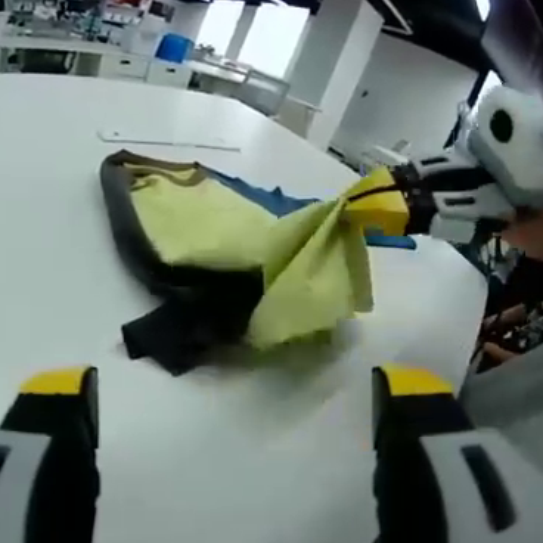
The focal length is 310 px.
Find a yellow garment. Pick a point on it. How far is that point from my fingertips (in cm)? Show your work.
Where the fingertips would meet: pixel (226, 359), depth ≈ 12.4 cm
Yellow garment: pixel (312, 258), depth ≈ 19.4 cm
Ahead = object depth - fingertip depth = 19.4 - 12.4 = 7.0 cm
Right of the fingertips ≈ 5.3 cm
Down from the fingertips ≈ -3.8 cm
Distance = √(ahead² + right² + down²) = √(7.0² + 5.3² + (-3.8)²) = 9.6 cm
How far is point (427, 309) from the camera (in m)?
0.373
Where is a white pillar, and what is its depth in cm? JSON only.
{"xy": [344, 27], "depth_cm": 354.9}
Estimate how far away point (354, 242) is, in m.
0.216
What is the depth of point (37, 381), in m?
0.087
